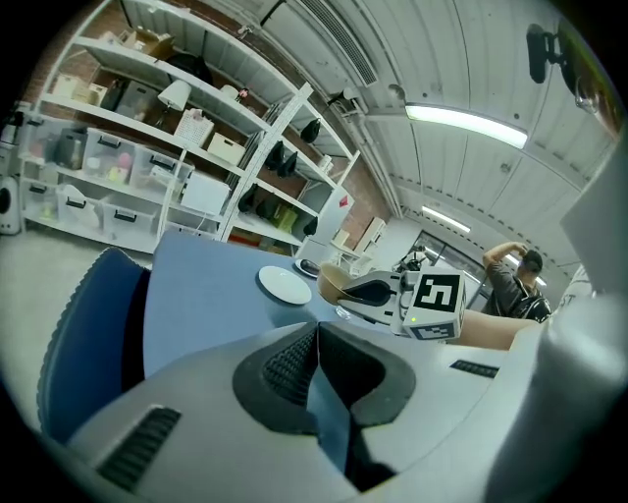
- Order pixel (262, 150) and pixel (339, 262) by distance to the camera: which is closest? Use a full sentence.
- Between pixel (262, 150) and pixel (339, 262), the one that comes first in depth is pixel (262, 150).
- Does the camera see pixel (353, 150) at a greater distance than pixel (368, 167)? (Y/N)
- N
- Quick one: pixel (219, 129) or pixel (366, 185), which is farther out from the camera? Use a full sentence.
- Of pixel (366, 185) and pixel (219, 129), the one sitting further away is pixel (366, 185).
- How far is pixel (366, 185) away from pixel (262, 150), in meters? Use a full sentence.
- Measured in 3D, the distance from pixel (366, 185) to pixel (262, 150) is 2.72 m.
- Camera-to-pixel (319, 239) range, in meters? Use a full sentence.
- Pixel (319, 239) is at a depth of 2.11 m.
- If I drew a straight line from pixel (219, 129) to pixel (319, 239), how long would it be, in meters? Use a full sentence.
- The straight-line distance between pixel (219, 129) and pixel (319, 239) is 1.81 m.
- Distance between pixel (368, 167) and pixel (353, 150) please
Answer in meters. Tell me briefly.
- Straight-line distance, pixel (368, 167) to pixel (353, 150): 0.64 m.
